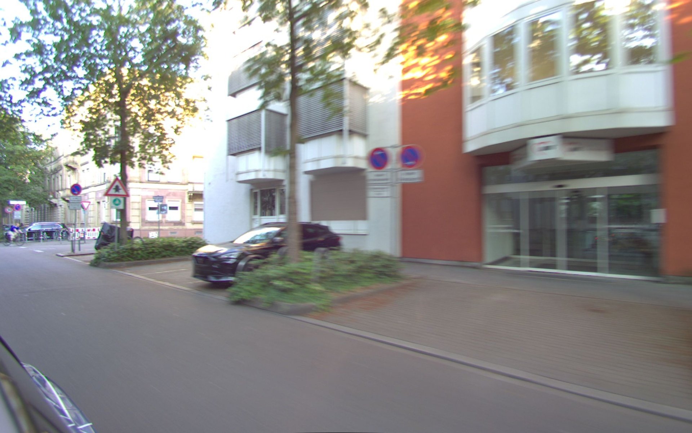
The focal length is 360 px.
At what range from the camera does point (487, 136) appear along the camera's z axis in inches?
374

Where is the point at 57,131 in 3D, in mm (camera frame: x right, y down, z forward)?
(-10872, -3109, 13780)

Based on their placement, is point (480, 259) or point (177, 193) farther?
point (177, 193)

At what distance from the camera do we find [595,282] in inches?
322

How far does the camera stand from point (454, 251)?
11.2 metres

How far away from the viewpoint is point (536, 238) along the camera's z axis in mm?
16331

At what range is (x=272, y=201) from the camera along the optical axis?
20.1 m

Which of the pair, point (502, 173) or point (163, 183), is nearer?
point (502, 173)

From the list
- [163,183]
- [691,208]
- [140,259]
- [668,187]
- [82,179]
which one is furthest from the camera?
[82,179]

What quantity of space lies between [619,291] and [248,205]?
15142 mm

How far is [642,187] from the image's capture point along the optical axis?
10687mm

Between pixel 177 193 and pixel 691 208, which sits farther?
pixel 177 193

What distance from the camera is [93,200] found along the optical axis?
35658mm

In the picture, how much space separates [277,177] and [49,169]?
165 ft

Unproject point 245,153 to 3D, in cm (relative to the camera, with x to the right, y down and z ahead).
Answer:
(-430, -273, 1632)

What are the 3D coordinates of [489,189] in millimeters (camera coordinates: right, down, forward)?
(4550, -764, 10970)

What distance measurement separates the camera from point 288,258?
25.1 ft

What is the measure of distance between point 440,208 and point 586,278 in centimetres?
429

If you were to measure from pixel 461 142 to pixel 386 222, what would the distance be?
3.53 meters

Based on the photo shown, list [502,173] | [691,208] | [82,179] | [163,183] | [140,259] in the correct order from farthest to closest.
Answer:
1. [82,179]
2. [163,183]
3. [140,259]
4. [502,173]
5. [691,208]

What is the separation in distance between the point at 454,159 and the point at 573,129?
12.0 ft

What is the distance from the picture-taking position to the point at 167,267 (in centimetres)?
1281

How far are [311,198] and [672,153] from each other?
11164mm
